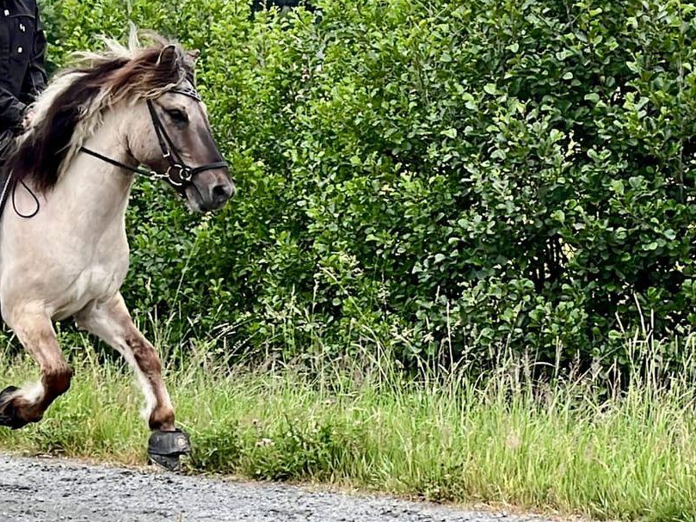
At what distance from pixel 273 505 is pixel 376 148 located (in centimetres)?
406

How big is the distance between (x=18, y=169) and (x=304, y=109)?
3.93 m

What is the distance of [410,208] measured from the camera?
9.63 meters

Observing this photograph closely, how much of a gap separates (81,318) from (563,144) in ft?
11.5

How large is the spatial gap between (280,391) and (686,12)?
145 inches

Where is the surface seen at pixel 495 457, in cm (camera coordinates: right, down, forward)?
(77, 102, 725)

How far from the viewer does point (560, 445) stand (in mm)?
7310

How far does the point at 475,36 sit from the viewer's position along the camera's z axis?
9.62 m

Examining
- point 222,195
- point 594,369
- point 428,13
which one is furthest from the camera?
point 428,13

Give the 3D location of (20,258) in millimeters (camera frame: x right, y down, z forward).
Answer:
(-1746, -17, 7580)

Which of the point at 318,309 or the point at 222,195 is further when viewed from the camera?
the point at 318,309

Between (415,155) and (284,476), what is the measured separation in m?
3.29

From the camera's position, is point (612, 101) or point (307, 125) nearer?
point (612, 101)

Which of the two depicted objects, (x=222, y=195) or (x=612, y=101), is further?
(x=612, y=101)

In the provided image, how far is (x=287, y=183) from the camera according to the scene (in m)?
11.5

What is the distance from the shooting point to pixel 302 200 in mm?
10695

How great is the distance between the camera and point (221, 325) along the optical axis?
11.7m

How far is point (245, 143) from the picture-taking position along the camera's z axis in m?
11.9

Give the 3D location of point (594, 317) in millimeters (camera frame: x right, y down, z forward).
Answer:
(1631, 378, 9175)

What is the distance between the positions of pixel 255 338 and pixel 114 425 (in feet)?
9.00

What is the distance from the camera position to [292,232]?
37.5ft

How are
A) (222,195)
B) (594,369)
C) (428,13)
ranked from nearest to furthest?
(222,195)
(594,369)
(428,13)

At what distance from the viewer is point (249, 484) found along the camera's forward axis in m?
7.58
